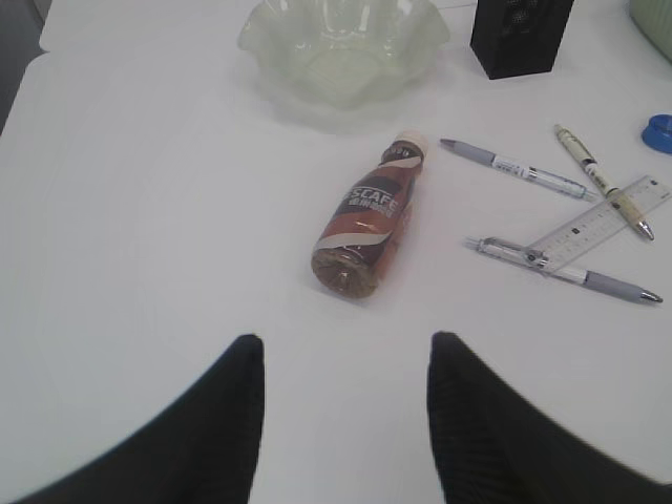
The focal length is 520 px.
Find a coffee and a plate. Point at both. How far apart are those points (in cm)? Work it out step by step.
Coffee: pixel (368, 221), depth ~ 38.4 cm
Plate: pixel (341, 54), depth ~ 61.5 cm
Difference in the image plane ~ 20.5 cm
Depth difference = 61.5 - 38.4 = 23.1 cm
Straight-line distance = sqrt(difference in the image plane**2 + depth difference**2) = sqrt(20.5**2 + 23.1**2) = 30.9 cm
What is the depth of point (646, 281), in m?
0.411
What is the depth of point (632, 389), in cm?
36.0
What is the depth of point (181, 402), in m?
0.088
